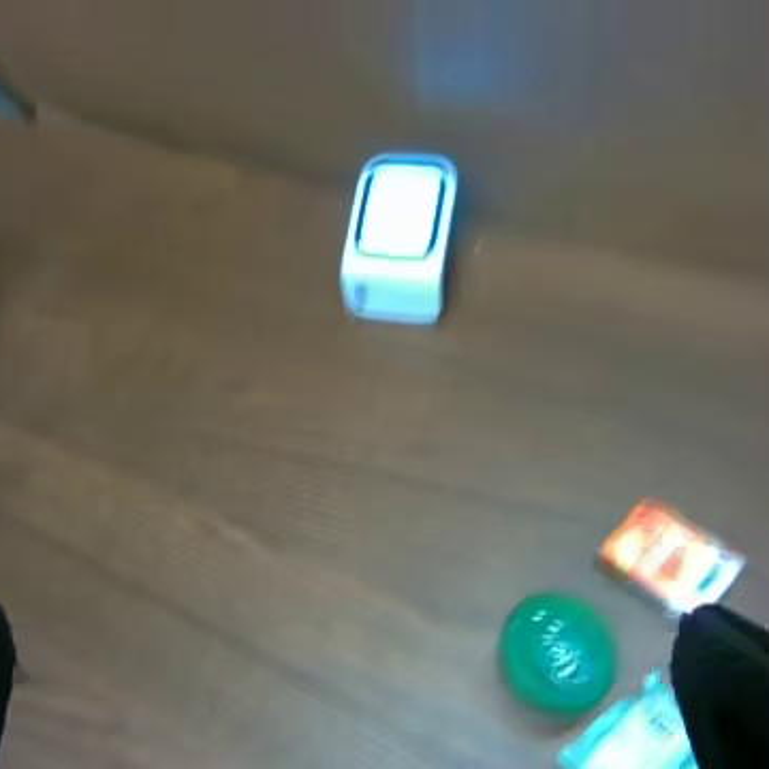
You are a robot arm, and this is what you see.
1. Is the green-lidded jar @ (556, 650) small enough across to fit a 4.8 cm opening? Return a boolean.
False
